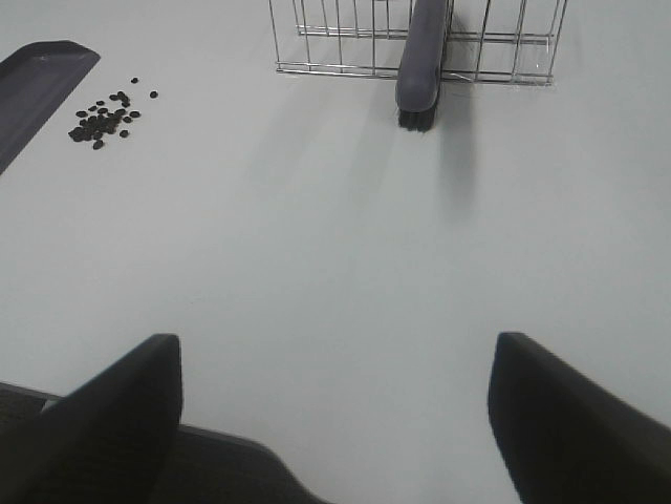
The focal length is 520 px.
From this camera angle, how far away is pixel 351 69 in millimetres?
594

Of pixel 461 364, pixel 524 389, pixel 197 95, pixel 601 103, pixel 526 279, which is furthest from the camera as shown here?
pixel 197 95

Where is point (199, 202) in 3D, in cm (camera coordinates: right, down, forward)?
(-12.4, -2.9, 48.0)

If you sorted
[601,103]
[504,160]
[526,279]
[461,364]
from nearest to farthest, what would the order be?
[461,364] → [526,279] → [504,160] → [601,103]

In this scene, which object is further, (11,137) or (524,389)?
(11,137)

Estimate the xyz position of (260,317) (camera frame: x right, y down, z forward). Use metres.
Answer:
(-0.057, 0.064, 0.398)

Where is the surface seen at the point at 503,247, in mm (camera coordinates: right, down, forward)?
(134, 11, 421)

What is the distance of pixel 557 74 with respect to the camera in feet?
1.84

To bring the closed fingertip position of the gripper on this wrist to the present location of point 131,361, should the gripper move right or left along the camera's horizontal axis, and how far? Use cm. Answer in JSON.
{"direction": "left", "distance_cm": 3.9}

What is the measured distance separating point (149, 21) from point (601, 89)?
55.3 centimetres

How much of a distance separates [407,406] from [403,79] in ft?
0.71

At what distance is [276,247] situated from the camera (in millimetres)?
439

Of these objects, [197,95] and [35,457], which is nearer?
[35,457]

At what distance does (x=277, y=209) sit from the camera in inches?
18.36

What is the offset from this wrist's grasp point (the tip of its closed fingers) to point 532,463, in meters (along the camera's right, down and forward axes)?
(0.037, 0.012, -0.020)

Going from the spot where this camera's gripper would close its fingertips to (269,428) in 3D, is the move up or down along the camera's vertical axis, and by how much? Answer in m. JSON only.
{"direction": "down", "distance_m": 0.097}

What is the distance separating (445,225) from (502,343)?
1.093ft

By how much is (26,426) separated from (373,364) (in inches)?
11.95

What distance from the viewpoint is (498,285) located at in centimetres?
39.9

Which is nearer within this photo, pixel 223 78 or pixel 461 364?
pixel 461 364

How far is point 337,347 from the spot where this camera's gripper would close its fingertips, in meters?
0.26

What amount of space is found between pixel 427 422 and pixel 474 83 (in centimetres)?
36.9

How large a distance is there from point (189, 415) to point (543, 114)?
16.50 inches

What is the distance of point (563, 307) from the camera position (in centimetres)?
38.4

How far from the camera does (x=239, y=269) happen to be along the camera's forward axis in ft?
1.40

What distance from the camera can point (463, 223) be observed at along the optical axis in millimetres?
440

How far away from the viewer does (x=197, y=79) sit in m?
0.60
